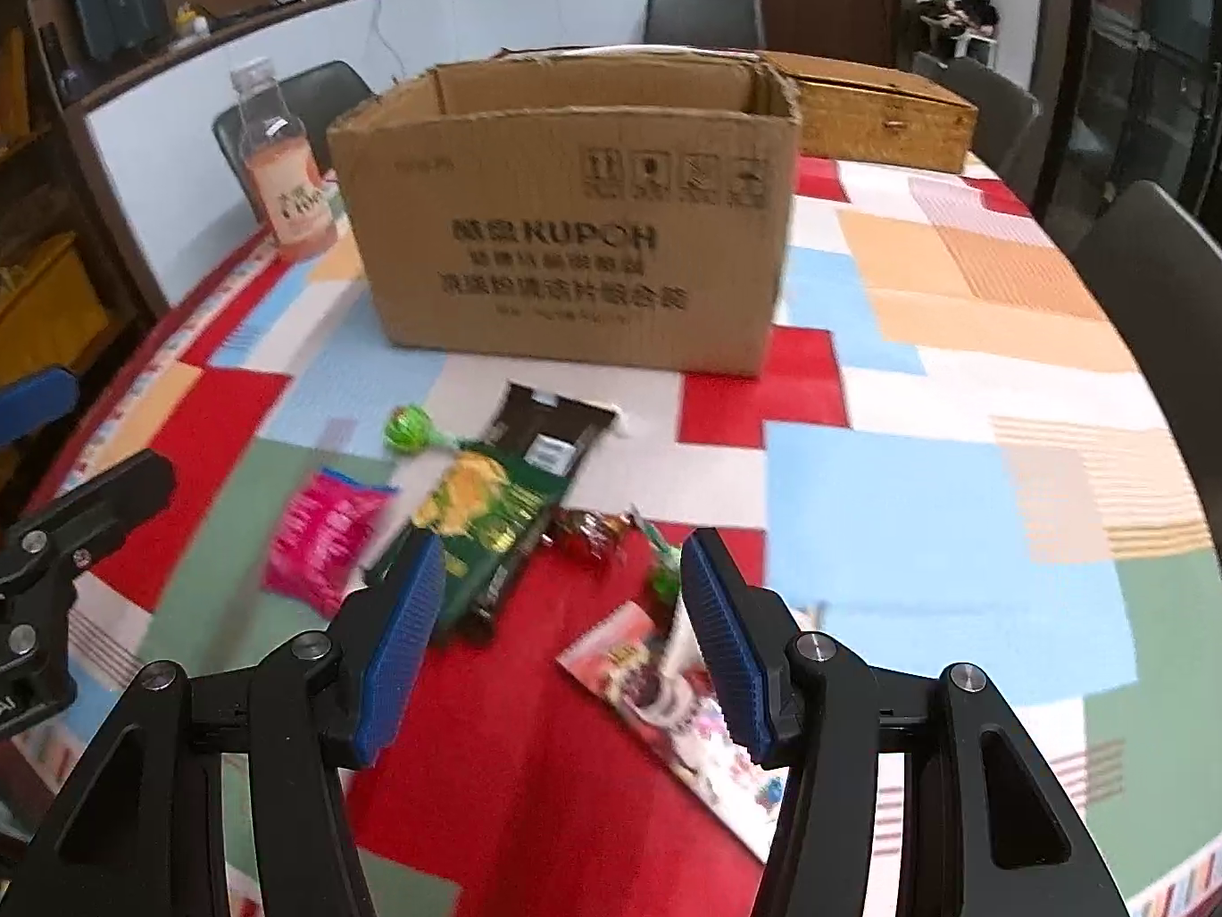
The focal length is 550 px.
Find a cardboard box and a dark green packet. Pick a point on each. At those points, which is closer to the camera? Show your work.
Cardboard box: at (536, 205), depth ~ 25.0 cm
Dark green packet: at (487, 512), depth ~ 22.4 cm
Comparison: 22.4 < 25.0
Closer to the camera: dark green packet
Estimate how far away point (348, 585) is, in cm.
22.9
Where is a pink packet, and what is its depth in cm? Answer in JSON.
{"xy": [328, 520], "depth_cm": 22.4}
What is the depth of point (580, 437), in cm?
25.9
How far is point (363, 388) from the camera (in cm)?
32.9
